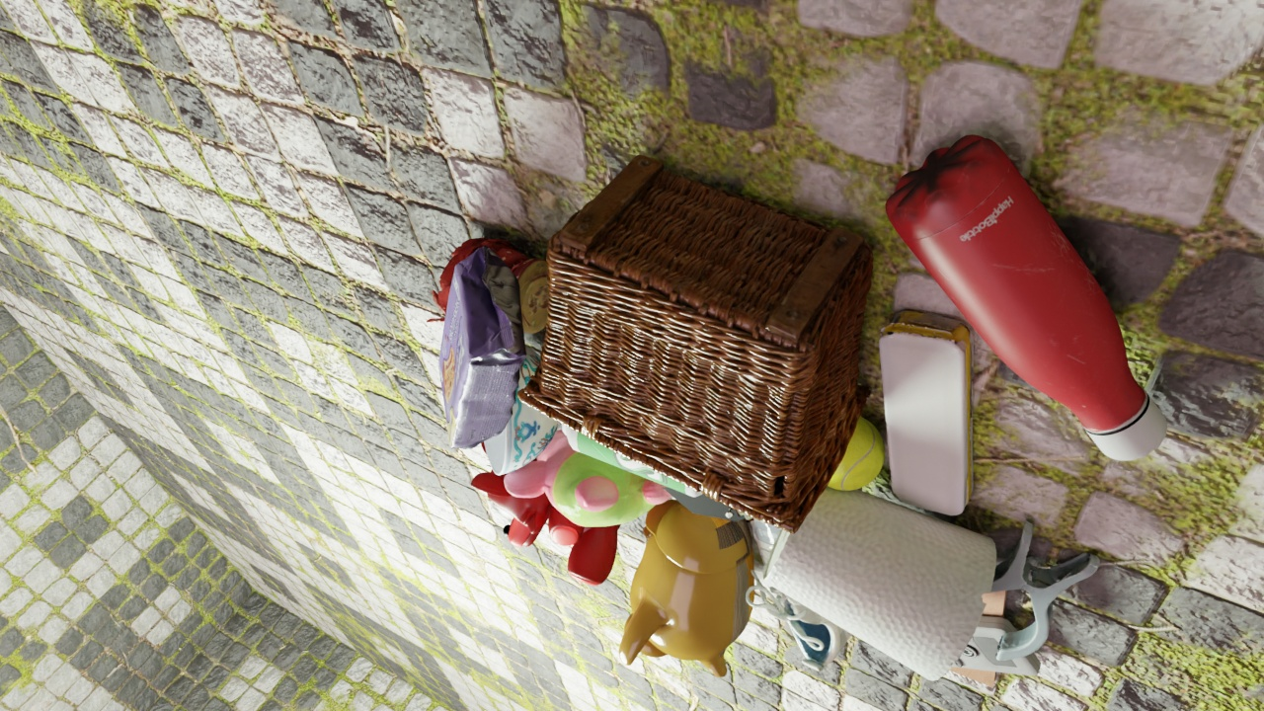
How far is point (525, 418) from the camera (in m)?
0.907
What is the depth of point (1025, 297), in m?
0.522
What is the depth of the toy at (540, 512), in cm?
108.9
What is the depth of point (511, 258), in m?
0.807
